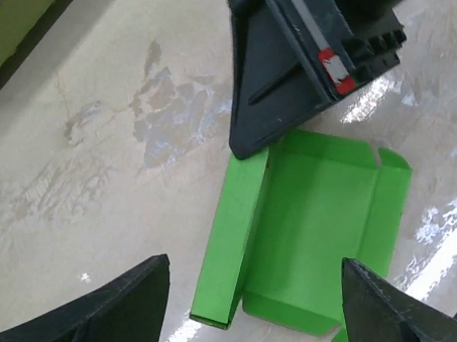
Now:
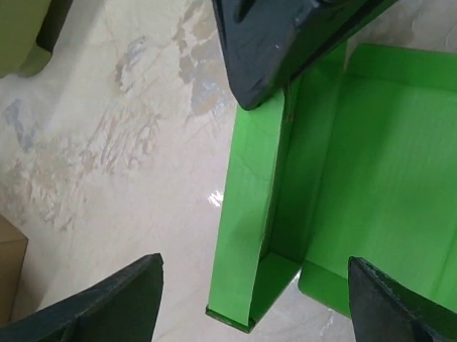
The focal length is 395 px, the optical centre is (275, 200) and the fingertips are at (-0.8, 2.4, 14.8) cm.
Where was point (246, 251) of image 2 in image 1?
[231, 261]
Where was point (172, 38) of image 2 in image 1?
[127, 105]
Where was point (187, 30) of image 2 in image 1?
[143, 100]
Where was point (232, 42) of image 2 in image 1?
[242, 115]
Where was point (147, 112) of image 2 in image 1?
[97, 164]
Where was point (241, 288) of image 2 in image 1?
[225, 293]
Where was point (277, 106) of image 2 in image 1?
[262, 158]
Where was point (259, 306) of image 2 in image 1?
[231, 311]
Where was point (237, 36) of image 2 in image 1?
[247, 112]
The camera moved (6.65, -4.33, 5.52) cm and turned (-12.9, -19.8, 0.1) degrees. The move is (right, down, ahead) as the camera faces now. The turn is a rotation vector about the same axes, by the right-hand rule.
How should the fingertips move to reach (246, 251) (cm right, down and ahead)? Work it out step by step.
Match in image 1: (231, 261)
Lens distortion: small
Corrected for the turn = (231, 261) rotated by (12.9, 19.8, -0.1) degrees = (370, 171)
Disparity in x = 370 - 246 = 124 px
Pixels from centre = 370 - 275 = 95 px
Depth = (focal length × move right - pixels from centre × move ahead) / disparity = (395 × 6.65 - 95 × 5.52) / 124 = (2626.75 - 524.4) / 124 = 2102.35 / 124 = 17.0 cm
Right of the camera = (x - centre x) × depth / focal length = (246 - 275) × 17.0 / 395 = -1.2 cm
Down from the camera = (y - centre y) × depth / focal length = (251 - 200) × 17.0 / 395 = 2.2 cm
Offset = (right, down, depth) - fingertips = (-1.2, 2.2, 17.0) - (-0.8, 2.4, 14.8) = (-0.4, -0.2, 2.2) cm
Between the fingers? no
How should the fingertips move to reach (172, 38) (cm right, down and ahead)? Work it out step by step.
Match in image 1: (127, 105)
Lens distortion: small
Corrected for the turn = (127, 105) rotated by (12.9, 19.8, -0.1) degrees = (264, 13)
Disparity in x = 264 - 172 = 92 px
Pixels from centre = 264 - 275 = -11 px
Depth = (focal length × move right - pixels from centre × move ahead) / disparity = (395 × 6.65 - (-11) × 5.52) / 92 = (2626.75 - (-60.72)) / 92 = 2687.47 / 92 = 29.2 cm
Right of the camera ≈ -7.8 cm
Down from the camera ≈ -12.0 cm
Offset = (right, down, depth) - fingertips = (-7.8, -12.0, 29.2) - (-0.8, 2.4, 14.8) = (-7.0, -14.4, 14.4) cm
Between the fingers? no
